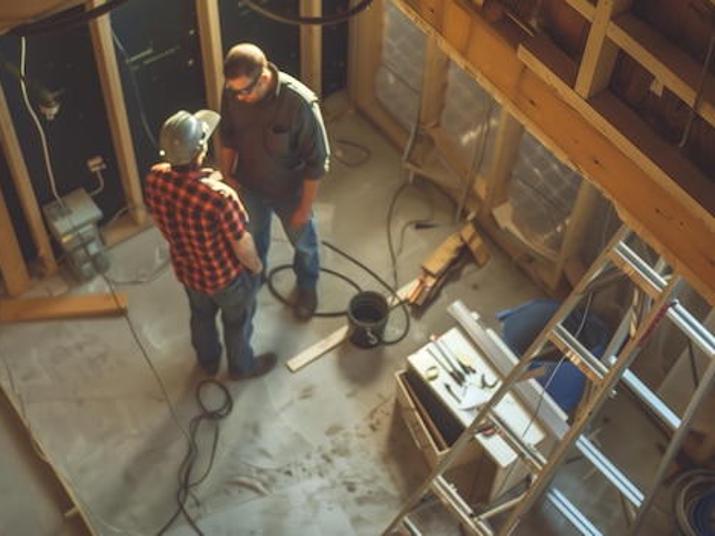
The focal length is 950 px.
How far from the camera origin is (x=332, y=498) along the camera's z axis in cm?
435

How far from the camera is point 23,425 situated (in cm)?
450

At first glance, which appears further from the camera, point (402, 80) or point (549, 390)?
point (402, 80)

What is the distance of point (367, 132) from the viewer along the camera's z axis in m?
5.80

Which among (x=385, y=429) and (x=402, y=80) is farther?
(x=402, y=80)

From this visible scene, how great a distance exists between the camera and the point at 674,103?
86.8 inches

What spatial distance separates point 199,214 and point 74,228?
4.47ft

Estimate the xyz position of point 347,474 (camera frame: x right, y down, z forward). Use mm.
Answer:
(-47, 966, 4432)

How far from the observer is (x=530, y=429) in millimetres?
4005

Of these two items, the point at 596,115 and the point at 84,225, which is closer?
the point at 596,115

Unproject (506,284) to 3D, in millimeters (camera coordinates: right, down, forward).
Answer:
(796, 90, 5109)

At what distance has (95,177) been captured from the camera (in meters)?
4.98

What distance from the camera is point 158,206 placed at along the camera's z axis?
3775mm

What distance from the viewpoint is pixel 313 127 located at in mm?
4125

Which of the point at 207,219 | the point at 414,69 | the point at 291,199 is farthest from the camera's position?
the point at 414,69

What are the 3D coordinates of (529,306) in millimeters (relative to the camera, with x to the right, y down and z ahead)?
(814, 181, 4531)

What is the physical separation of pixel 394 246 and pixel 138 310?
1.44 m

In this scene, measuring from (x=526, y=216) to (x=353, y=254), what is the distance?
0.95 meters

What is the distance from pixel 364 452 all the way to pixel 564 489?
94cm

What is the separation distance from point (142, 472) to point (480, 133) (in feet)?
7.92

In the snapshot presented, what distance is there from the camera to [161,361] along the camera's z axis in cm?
476

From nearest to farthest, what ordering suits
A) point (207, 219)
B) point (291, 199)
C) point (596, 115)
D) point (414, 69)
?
point (596, 115), point (207, 219), point (291, 199), point (414, 69)

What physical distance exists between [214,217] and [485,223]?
1.97 m
